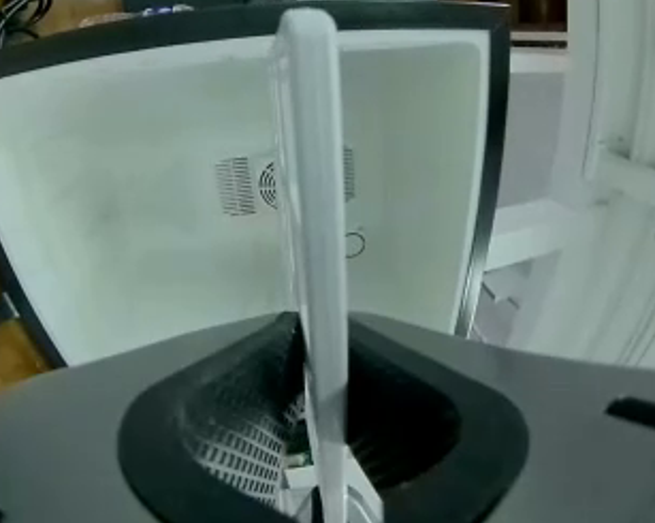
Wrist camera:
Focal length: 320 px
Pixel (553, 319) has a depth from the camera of 80.1 inches.
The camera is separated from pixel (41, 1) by 8.1 inches.
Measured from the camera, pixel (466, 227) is 11.0 inches away.
